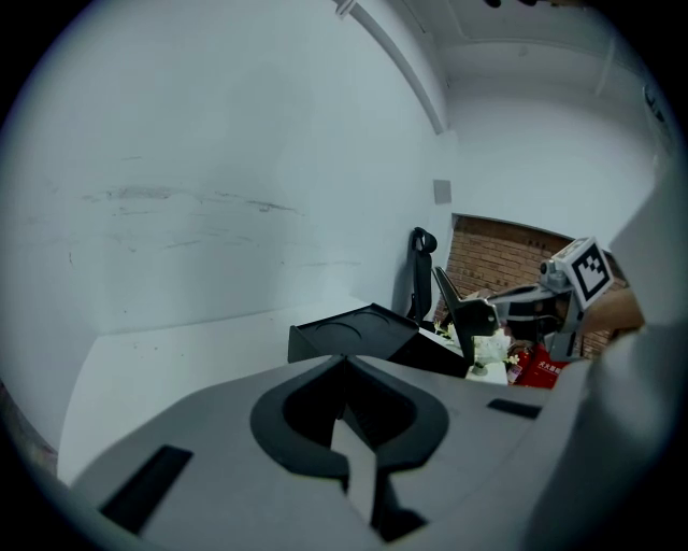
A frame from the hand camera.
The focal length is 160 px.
What's the depth of the surface at (463,248) in this frame?

1.375 meters

So how far away from us is the surface at (391,128) in this picture?

0.636 meters

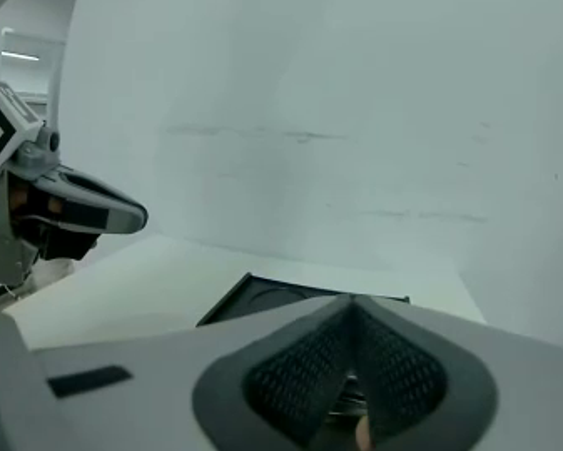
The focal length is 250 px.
What's the depth of the surface at (385,72) in this frame?

0.419 meters

So how far away from us is the surface at (289,166) in this picture?

0.553 meters

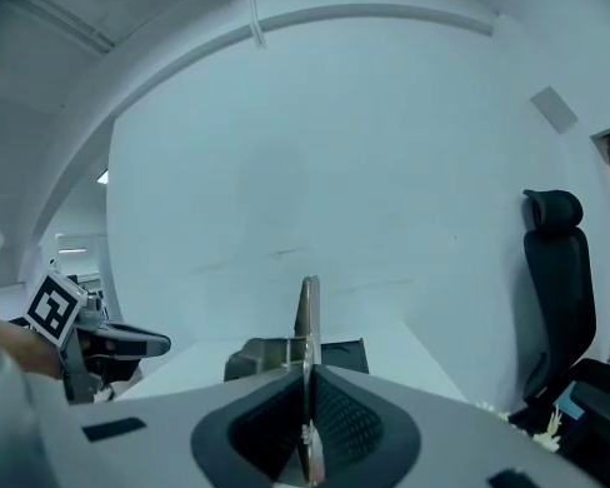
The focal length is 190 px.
What's the depth of the surface at (244,225) in this frame?

0.653 meters

So how far away from us is the surface at (154,338) in this picture?

0.199 meters

